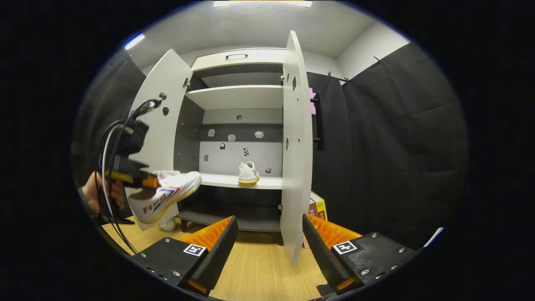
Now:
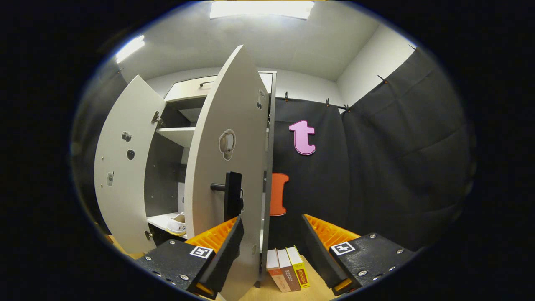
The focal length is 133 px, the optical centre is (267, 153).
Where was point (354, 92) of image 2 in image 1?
[353, 68]
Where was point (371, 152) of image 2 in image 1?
[368, 116]
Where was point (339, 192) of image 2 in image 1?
[342, 150]
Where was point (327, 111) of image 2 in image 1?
[329, 82]
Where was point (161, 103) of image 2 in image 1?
[189, 72]
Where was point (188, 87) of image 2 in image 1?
[213, 59]
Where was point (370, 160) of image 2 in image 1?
[368, 123]
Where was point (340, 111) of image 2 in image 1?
[341, 82]
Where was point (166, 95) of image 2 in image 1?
[191, 65]
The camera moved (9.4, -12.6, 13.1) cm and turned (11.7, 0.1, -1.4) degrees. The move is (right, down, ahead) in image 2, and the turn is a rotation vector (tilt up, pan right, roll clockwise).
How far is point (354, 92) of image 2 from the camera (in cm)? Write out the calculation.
In image 1: (353, 68)
Lens distortion: too large to triangulate
Depth ≈ 131.0 cm
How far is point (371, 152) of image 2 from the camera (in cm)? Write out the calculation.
In image 1: (368, 116)
Lens distortion: too large to triangulate
Depth ≈ 66.5 cm
